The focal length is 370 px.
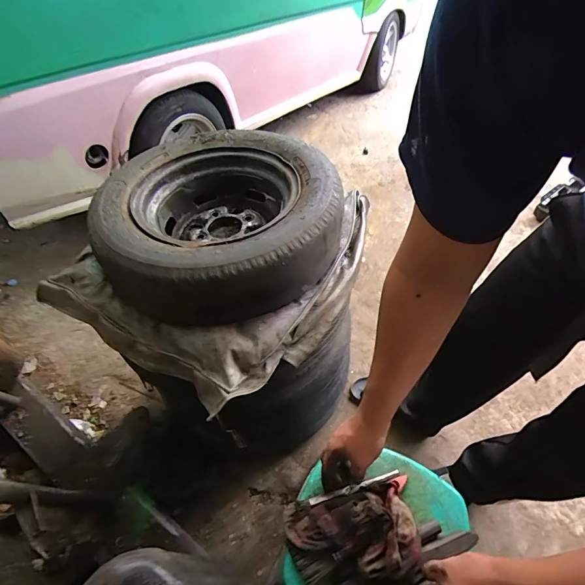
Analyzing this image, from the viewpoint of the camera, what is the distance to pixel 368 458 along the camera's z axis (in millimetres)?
498

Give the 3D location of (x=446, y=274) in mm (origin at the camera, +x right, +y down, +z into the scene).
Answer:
(155, -18, 370)

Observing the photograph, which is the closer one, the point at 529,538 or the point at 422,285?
the point at 422,285

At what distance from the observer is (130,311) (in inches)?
27.28

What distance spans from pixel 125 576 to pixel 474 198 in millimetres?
574

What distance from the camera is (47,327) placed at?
4.309 feet

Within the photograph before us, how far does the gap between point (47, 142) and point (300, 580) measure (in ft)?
4.510

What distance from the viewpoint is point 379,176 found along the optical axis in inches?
73.53

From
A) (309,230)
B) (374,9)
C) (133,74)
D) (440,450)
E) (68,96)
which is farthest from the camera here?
(374,9)

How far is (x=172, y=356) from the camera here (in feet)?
2.048

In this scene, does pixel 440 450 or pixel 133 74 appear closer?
pixel 440 450

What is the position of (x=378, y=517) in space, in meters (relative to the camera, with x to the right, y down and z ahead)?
(0.112, 0.293, 0.477)

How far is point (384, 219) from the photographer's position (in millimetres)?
1622

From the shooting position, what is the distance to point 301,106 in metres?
2.180

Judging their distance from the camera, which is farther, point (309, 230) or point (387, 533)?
point (309, 230)

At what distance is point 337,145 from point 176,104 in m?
0.922

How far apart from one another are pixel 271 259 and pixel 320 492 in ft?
1.211

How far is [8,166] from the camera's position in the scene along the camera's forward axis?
107.7cm

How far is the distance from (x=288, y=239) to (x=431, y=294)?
27.8 centimetres

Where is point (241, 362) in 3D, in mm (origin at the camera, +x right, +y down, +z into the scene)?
(-83, 113, 596)

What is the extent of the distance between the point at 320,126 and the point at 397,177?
661 mm

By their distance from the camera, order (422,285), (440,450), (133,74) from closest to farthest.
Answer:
(422,285) → (440,450) → (133,74)

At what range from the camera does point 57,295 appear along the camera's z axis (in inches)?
28.59
